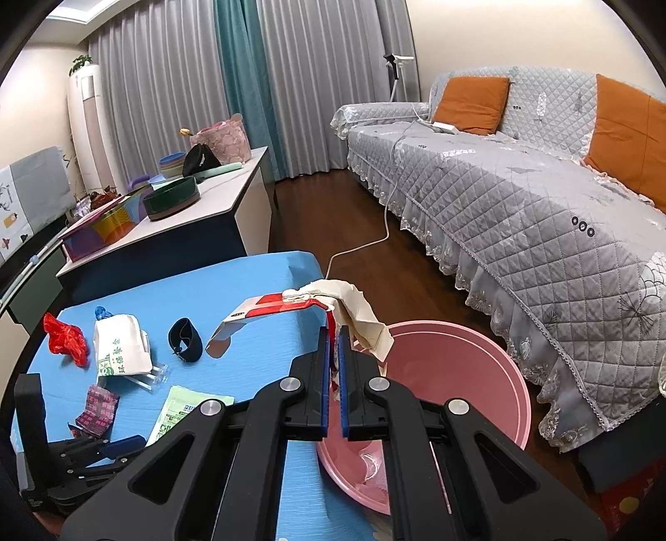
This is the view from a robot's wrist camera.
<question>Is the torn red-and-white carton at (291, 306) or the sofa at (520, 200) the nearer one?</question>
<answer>the torn red-and-white carton</answer>
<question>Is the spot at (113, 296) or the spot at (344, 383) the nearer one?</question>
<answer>the spot at (344, 383)</answer>
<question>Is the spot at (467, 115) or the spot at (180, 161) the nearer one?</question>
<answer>the spot at (180, 161)</answer>
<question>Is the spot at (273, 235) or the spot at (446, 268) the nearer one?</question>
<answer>the spot at (446, 268)</answer>
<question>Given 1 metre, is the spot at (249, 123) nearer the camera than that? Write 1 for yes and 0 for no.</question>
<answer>0</answer>
